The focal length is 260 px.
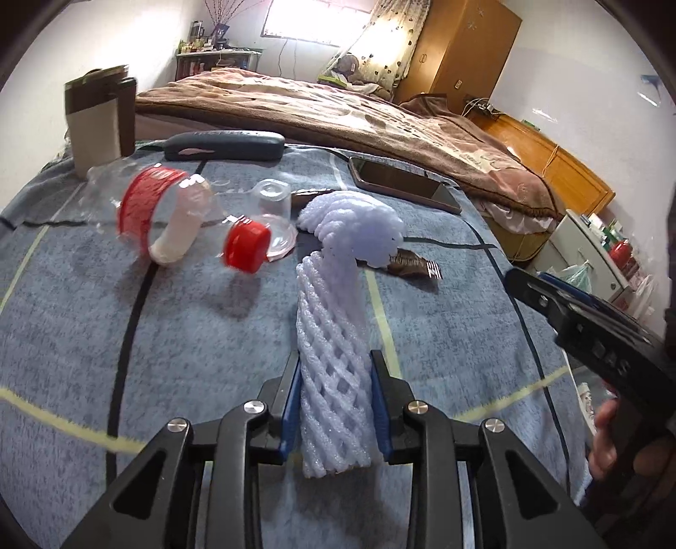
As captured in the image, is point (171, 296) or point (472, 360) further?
point (472, 360)

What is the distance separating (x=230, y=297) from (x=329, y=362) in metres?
0.08

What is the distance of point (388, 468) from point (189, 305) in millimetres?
139

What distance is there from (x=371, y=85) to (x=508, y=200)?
1.93m

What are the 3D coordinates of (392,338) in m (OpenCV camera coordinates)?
(0.036, 0.029, 0.158)

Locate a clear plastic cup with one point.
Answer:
(277, 216)

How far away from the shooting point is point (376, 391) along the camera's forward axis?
9.3 cm

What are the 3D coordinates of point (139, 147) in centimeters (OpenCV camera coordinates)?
(-25.1, -18.6, 22.7)

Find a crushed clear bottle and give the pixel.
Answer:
(169,211)

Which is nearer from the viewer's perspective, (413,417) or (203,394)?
(413,417)

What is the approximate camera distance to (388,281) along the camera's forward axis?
191 millimetres

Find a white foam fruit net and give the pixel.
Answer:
(334, 338)

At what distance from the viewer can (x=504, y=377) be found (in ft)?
0.52

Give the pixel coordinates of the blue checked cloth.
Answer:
[190, 338]

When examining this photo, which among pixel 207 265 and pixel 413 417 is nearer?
pixel 413 417

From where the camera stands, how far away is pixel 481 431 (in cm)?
6.3

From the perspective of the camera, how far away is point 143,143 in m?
0.24

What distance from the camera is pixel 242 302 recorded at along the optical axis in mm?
147

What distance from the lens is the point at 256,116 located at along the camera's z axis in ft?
1.58

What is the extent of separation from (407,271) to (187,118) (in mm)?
585

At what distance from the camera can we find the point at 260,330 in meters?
0.14
